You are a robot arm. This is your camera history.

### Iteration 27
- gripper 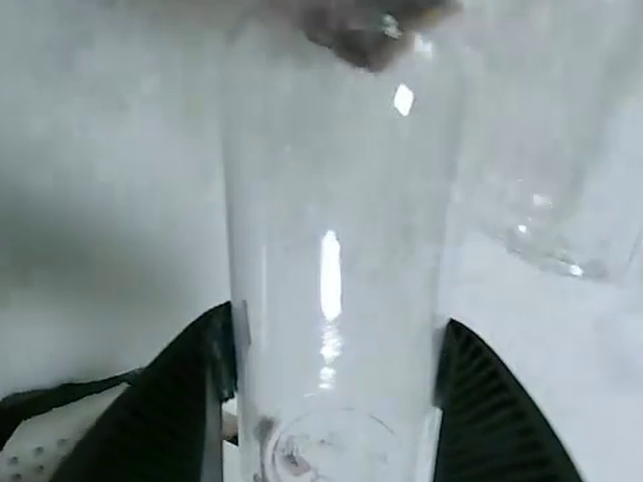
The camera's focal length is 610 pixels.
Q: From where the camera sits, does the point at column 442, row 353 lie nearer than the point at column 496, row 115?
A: Yep
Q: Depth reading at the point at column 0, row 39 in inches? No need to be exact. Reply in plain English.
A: Its depth is about 7 inches.
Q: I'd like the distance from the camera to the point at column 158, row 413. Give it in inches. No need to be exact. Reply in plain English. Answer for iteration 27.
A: The point at column 158, row 413 sits about 5 inches away.

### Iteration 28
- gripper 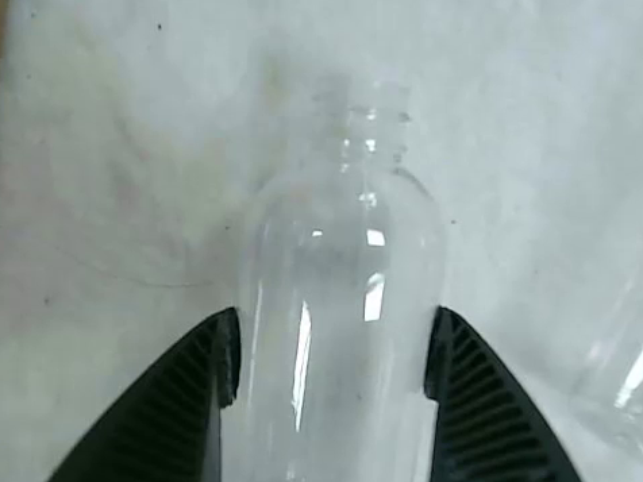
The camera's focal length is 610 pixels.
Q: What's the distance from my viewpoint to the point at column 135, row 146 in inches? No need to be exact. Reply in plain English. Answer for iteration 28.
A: 5 inches or so.
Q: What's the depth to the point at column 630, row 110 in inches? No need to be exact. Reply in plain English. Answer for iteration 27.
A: 7 inches or so.
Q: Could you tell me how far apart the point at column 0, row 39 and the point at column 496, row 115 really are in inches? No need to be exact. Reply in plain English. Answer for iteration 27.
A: I get 6 inches.
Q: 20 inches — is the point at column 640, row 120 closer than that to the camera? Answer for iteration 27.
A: Yep
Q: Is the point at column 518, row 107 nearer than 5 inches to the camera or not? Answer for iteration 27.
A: Nope
